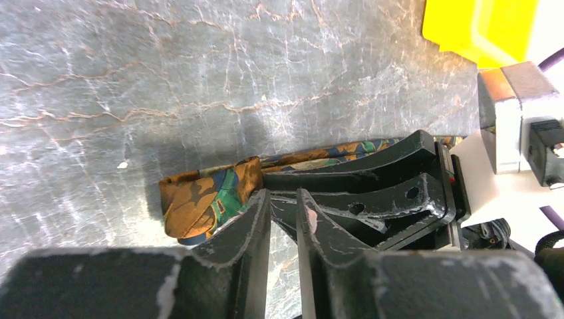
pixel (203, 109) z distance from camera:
18.9 centimeters
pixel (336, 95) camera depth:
26.9 centimeters
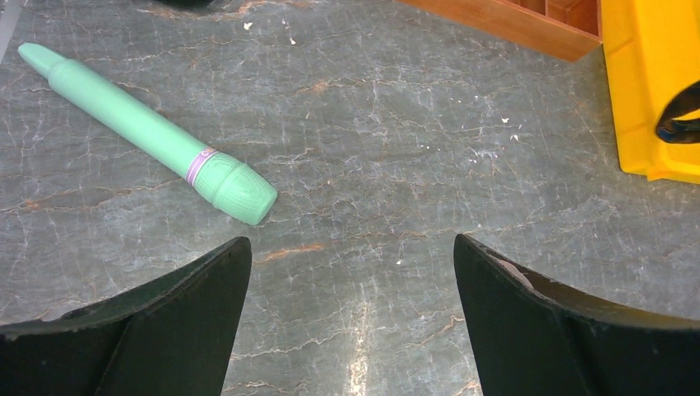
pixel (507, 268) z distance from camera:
10.3 centimeters
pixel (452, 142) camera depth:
40.8 centimeters
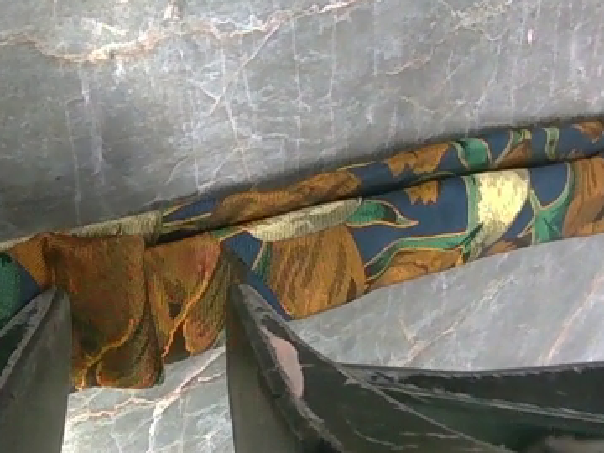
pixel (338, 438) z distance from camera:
7.7 centimeters
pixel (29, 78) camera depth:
13.3 centimeters
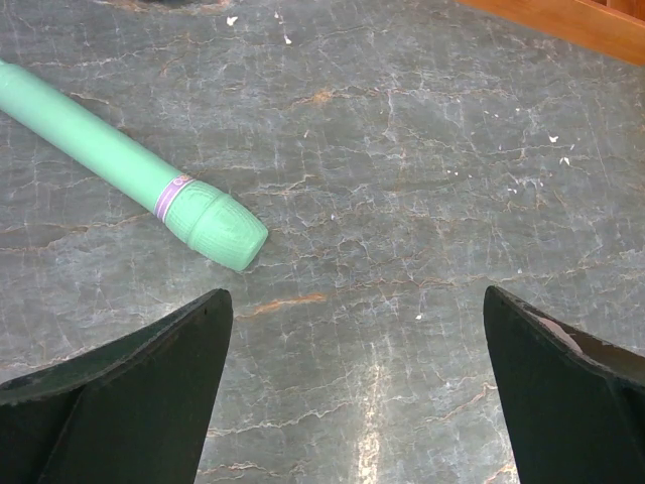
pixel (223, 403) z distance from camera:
31.0 centimeters
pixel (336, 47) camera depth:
38.0 centimeters
